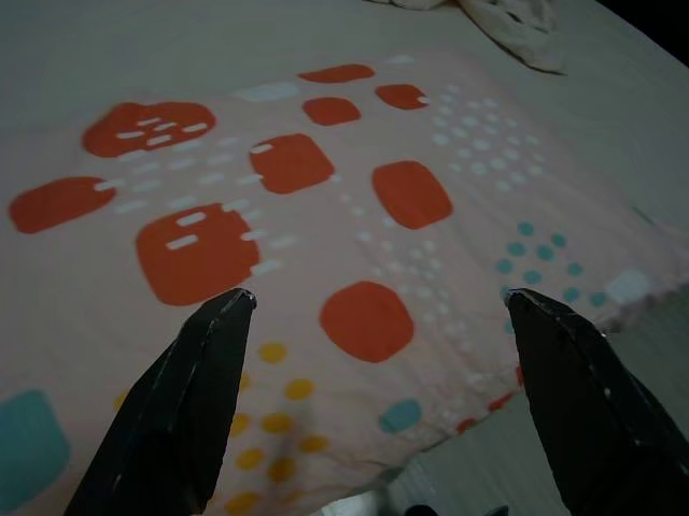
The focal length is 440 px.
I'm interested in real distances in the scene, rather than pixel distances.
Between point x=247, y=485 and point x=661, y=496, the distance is 226mm.
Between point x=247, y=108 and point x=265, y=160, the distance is 62mm.
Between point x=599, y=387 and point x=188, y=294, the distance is 231mm.
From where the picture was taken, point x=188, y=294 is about 260mm away.
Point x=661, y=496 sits 63mm from the camera.
